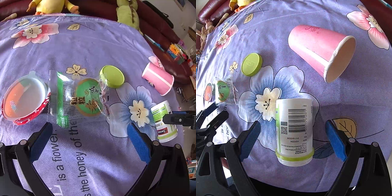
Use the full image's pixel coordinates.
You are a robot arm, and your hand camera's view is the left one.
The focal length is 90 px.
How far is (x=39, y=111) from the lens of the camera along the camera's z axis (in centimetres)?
9.3

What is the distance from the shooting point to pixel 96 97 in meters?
0.123

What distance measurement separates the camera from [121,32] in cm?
36.7

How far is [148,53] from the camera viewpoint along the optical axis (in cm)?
33.9

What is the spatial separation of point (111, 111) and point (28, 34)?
31.4 centimetres

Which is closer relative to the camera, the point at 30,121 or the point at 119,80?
the point at 30,121

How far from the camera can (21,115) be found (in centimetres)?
8.5

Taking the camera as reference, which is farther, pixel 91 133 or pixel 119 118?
pixel 119 118

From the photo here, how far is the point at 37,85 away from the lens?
0.104m

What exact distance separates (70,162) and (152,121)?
0.634ft

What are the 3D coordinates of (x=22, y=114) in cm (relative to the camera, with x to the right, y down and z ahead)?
(-9.5, 2.2, 8.6)

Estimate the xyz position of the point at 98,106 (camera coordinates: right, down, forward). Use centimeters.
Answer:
(0.1, 1.2, 12.7)

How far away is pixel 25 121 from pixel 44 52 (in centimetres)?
16.1

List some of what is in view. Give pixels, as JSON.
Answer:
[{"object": "clear snack wrapper", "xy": [79, 96]}]

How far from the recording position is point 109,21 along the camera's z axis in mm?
379

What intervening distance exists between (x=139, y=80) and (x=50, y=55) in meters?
0.235

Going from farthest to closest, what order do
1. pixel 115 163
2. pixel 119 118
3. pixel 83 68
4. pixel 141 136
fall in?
pixel 83 68
pixel 119 118
pixel 115 163
pixel 141 136

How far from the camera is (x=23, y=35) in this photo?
0.516ft
